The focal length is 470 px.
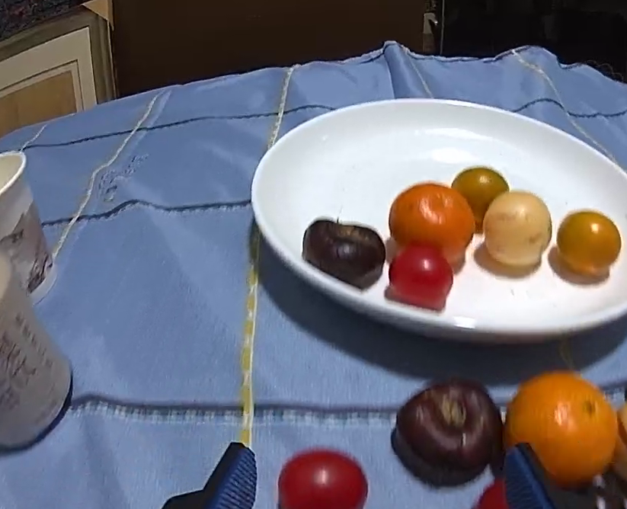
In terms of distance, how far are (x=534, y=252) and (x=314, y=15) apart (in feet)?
3.632

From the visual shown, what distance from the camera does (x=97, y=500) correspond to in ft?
0.546

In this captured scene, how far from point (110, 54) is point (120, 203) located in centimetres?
97.7

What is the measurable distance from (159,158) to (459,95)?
30.3 cm

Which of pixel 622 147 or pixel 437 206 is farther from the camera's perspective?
pixel 622 147

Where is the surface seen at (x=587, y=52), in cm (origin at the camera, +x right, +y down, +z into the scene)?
(74.9, -62.5, 109.9)

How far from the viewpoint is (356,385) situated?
202mm

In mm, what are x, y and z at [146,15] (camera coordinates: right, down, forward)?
(-454, -644, 1077)

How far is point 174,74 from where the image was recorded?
3.855 ft

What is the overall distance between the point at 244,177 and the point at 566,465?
29.3 cm

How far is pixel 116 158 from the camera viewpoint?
41.4 centimetres

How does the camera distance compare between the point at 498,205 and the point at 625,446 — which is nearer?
the point at 625,446

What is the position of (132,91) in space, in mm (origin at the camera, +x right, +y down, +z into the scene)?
(-503, -463, 1178)

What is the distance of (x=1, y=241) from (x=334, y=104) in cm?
33.4

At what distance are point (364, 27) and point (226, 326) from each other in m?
1.138

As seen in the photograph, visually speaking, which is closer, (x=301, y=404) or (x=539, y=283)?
(x=301, y=404)

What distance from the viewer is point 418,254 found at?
21.6 centimetres

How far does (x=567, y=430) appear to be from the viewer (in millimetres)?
137

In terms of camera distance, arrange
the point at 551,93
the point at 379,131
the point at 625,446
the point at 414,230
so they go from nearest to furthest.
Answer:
1. the point at 625,446
2. the point at 414,230
3. the point at 379,131
4. the point at 551,93

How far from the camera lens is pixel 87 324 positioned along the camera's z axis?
246 mm

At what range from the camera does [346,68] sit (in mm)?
540

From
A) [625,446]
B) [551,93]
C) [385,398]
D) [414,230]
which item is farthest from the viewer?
[551,93]

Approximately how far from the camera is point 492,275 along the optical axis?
0.243 metres
